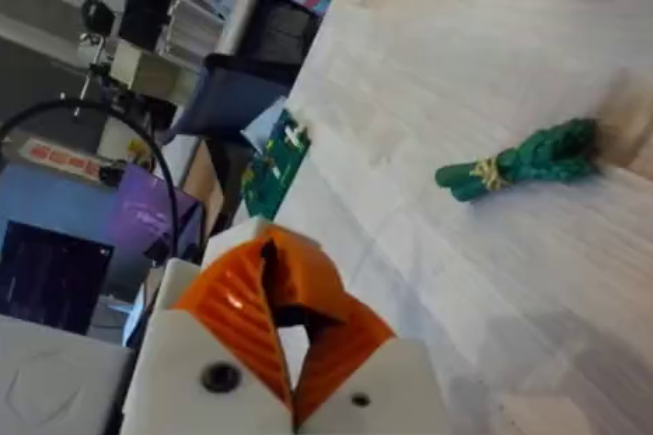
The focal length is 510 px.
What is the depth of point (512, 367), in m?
0.283
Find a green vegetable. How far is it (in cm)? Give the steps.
Pixel: (526, 158)
Endpoints: (442, 187), (596, 143)
Apparent span = √((596 - 442)² + (187 - 143)²) = 160 px
Real span ≈ 9.3 cm
Depth = focal length × real span / apparent span = 510 × 9.3 / 160 = 29.6 cm
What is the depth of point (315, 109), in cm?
67.2
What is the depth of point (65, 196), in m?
2.971
